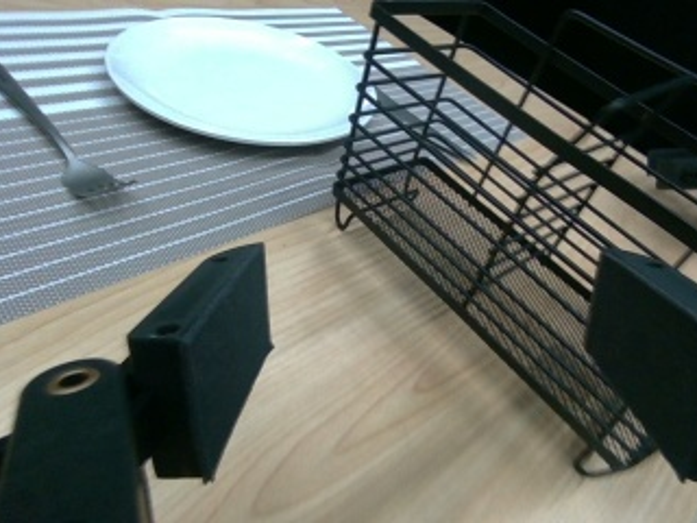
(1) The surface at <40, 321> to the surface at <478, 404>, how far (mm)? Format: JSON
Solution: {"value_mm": 201}
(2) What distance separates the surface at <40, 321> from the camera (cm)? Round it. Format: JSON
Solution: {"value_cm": 21}
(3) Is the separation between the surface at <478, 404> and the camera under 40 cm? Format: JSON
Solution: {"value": true}
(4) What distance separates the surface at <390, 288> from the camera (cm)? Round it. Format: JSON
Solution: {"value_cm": 27}
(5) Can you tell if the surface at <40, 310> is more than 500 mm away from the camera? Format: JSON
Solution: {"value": false}
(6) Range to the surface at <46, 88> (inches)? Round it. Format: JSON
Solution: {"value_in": 13}
